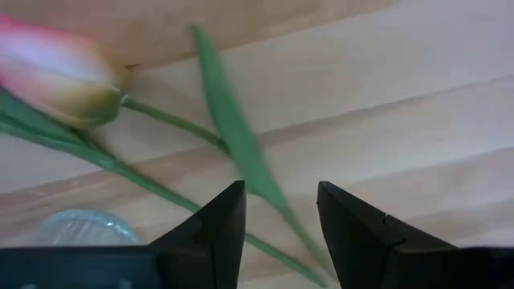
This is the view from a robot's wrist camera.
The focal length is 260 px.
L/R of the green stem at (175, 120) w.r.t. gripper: left
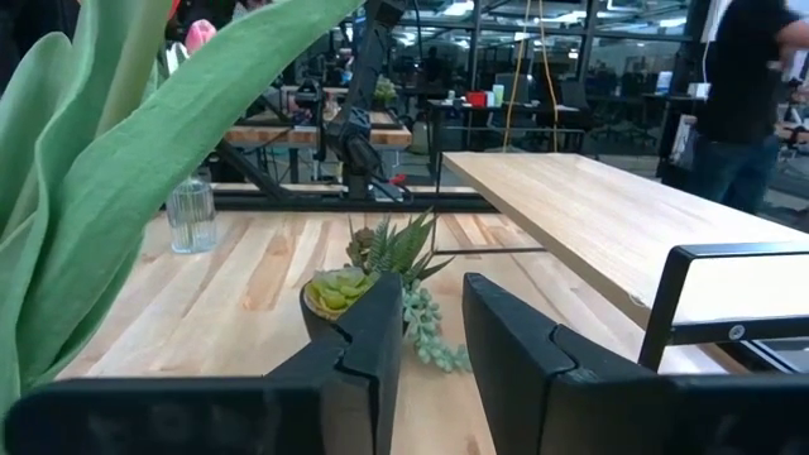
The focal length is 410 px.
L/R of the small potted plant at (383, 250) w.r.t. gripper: left
